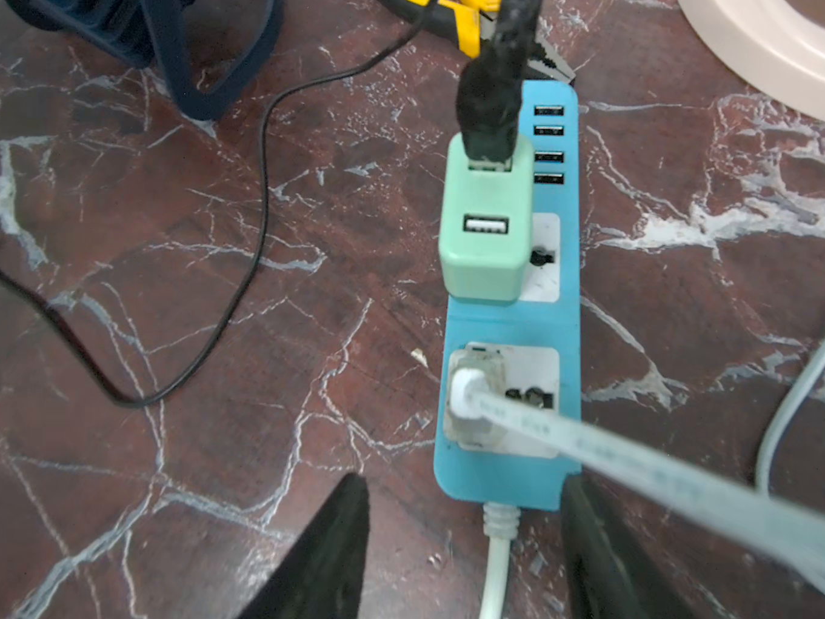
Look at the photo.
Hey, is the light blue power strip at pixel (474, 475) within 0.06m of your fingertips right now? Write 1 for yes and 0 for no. 1
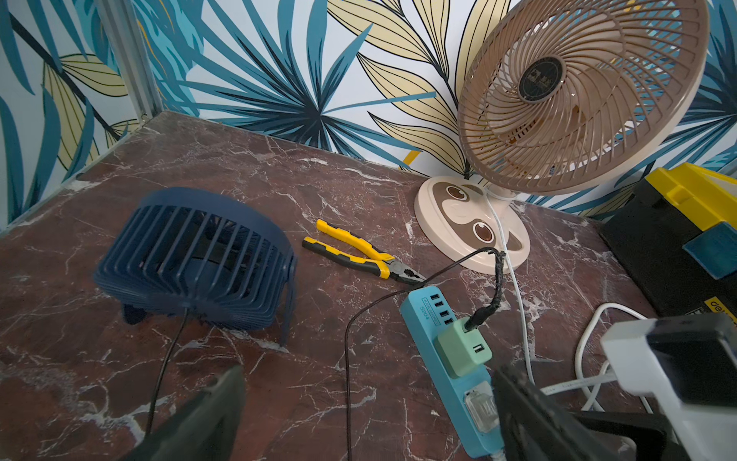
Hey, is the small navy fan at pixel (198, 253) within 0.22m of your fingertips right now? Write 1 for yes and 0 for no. 1
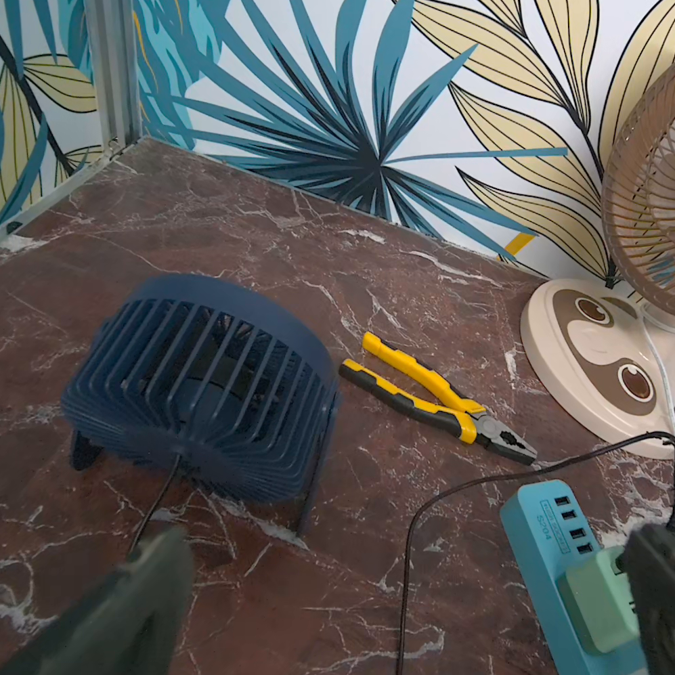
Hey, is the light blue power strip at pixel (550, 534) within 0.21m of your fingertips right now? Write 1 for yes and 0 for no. 0
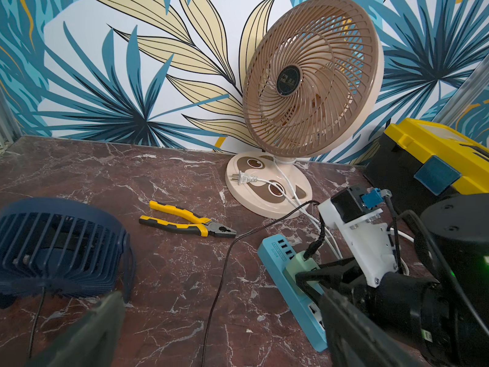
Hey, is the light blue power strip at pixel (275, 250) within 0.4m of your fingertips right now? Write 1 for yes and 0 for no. 1
